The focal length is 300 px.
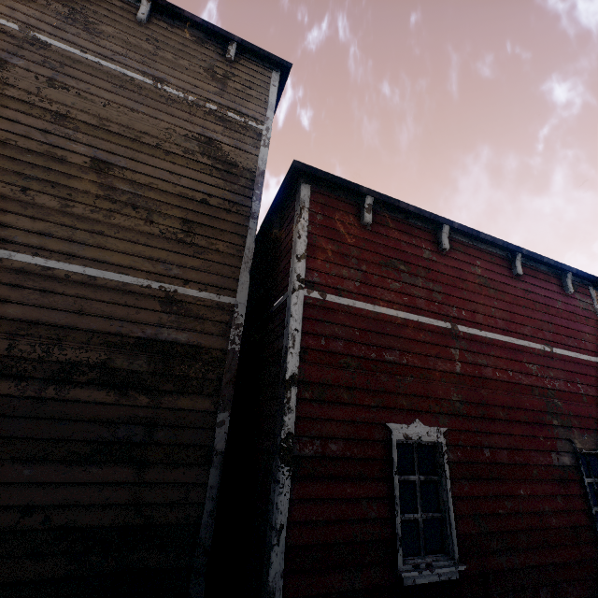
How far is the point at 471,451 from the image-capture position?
14.7 ft

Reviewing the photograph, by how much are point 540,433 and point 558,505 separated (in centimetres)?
106

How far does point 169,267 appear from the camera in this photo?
4.61 metres

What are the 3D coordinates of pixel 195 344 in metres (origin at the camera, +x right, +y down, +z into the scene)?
(-1.51, 0.66, 4.36)

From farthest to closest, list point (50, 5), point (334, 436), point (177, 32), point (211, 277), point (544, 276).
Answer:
point (544, 276) → point (177, 32) → point (50, 5) → point (211, 277) → point (334, 436)

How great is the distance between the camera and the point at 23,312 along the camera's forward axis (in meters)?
3.72

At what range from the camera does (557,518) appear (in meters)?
4.69

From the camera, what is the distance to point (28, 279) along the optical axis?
3854 millimetres

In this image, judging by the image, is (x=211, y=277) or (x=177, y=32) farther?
(x=177, y=32)

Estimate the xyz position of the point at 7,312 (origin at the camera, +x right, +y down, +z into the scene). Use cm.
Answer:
(-357, 17, 365)

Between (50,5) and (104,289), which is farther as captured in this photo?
(50,5)

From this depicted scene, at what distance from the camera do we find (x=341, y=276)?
466cm

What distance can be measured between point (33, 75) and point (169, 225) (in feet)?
10.7

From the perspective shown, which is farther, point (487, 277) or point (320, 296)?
point (487, 277)

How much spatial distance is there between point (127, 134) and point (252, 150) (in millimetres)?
2213

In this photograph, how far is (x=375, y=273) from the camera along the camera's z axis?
4957 mm

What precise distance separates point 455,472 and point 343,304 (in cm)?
287

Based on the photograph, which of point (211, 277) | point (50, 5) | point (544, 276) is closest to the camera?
point (211, 277)

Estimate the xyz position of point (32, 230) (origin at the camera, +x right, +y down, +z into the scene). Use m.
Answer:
(-3.61, -0.93, 4.05)

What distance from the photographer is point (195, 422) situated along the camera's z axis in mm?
4027

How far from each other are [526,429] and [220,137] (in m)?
7.66

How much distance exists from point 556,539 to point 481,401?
2207mm

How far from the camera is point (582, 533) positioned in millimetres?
4781
